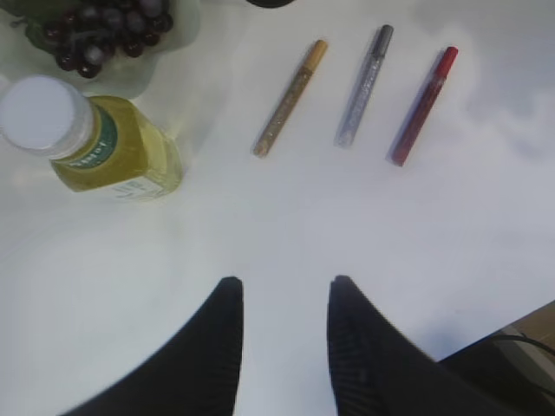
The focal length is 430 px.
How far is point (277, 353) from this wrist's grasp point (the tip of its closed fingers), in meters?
0.304

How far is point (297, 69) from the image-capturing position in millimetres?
427

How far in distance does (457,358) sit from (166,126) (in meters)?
0.357

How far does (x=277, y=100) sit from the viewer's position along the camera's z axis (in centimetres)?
42.3

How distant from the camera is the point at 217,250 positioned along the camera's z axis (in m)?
0.407

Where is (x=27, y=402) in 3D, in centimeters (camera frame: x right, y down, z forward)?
(-22.7, 18.9, 38.9)

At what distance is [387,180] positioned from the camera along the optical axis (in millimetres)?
419

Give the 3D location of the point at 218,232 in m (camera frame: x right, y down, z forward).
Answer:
(-0.056, 0.037, 0.409)

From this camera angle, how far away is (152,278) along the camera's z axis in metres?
0.403

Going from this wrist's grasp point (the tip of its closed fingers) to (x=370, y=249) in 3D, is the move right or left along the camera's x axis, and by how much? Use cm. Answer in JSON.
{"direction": "right", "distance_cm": 8.8}

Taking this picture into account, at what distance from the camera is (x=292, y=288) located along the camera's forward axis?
407 mm

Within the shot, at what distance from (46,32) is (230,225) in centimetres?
22.6

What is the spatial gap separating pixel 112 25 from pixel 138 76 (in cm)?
5.5

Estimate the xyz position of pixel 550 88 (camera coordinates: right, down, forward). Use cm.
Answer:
(27.5, -10.6, 43.5)

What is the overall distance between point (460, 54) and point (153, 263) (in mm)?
366

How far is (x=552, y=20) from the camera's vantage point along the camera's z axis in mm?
442

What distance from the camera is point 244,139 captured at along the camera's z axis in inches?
16.45

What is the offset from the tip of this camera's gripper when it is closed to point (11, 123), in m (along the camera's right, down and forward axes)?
(-0.130, -0.066, 0.086)

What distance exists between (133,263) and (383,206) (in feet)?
0.804

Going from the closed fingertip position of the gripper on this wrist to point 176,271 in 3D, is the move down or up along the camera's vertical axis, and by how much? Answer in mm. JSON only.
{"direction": "down", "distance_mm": 42}

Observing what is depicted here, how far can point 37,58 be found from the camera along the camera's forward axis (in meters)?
0.397

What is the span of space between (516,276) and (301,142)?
24.5 cm

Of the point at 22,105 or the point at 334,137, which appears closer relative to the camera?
the point at 22,105

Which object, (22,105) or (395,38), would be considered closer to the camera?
(22,105)

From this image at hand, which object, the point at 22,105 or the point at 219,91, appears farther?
the point at 219,91
